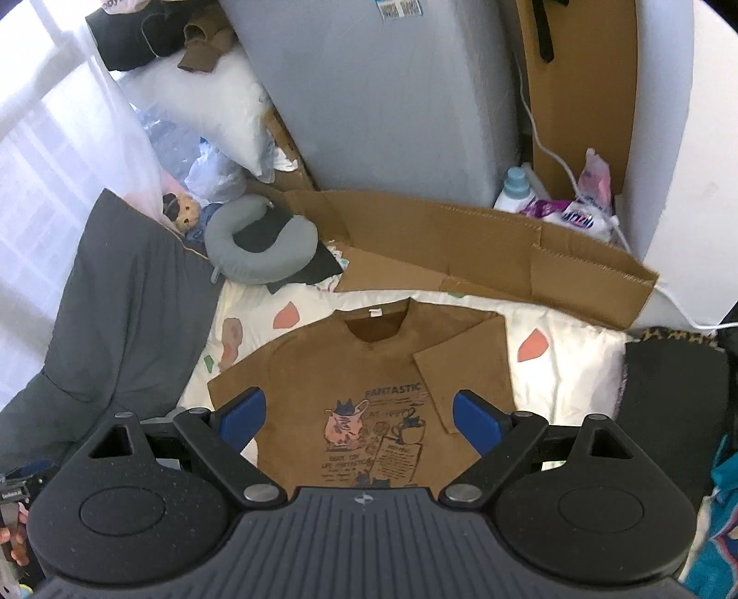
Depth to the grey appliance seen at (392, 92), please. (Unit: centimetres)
Approx. 50.5 cm
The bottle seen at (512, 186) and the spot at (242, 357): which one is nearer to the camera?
The bottle seen at (512, 186)
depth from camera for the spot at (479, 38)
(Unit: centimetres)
Approx. 42.3 cm
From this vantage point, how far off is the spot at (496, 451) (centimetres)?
Approx. 7.0 cm
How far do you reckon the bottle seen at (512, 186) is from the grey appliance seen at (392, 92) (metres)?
Approx. 0.296 m
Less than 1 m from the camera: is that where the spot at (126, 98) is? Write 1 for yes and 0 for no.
1
